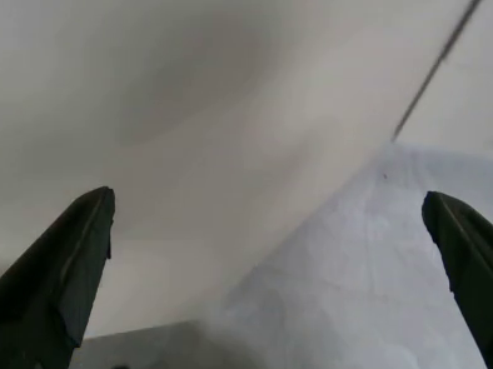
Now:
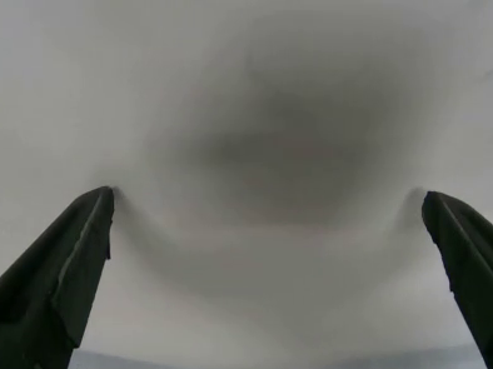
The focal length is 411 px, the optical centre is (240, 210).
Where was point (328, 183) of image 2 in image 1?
out of view
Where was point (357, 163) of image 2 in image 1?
out of view
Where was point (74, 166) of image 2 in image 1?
out of view
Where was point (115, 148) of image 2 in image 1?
out of view
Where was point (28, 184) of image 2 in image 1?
out of view
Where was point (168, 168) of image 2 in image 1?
out of view
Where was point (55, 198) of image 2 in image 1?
out of view
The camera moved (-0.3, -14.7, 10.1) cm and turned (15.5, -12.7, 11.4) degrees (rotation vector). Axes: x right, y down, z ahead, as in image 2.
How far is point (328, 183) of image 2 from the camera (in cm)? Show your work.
Same point in image 1: out of view, so can't triangulate
Depth ≈ 18.5 cm
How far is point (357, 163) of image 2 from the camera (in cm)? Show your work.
Same point in image 1: out of view, so can't triangulate
Depth ≈ 17.1 cm
